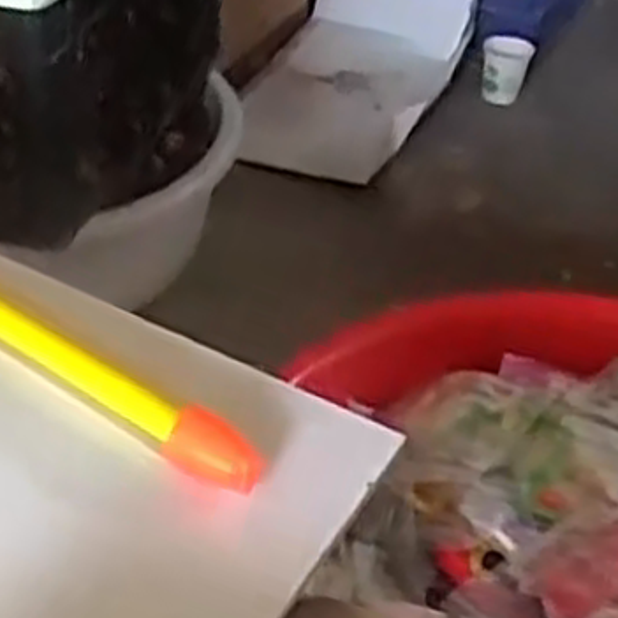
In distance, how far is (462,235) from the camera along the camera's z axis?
1.63 m

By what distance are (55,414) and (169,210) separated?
750mm

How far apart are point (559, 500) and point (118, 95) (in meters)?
0.54

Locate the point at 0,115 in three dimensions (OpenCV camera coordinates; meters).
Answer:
(-0.288, -0.181, 1.096)

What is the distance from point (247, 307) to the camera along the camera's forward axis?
141.5 centimetres

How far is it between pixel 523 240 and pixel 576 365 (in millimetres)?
517

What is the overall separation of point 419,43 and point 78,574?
1.59 meters

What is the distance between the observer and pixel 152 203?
4.254ft

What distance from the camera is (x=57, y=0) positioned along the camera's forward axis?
3.178 feet

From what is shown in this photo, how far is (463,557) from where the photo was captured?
0.91 metres

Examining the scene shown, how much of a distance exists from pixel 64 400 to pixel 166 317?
77.0 centimetres

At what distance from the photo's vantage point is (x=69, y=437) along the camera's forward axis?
588 mm

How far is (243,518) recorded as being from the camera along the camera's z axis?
55.7 cm

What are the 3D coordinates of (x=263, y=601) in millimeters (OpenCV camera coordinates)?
(-20, 121, 517)

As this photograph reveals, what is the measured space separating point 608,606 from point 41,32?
0.62 m

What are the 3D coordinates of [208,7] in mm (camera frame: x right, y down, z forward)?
(-120, -364, 1438)

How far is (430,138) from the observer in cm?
172.3

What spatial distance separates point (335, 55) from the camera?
6.693ft
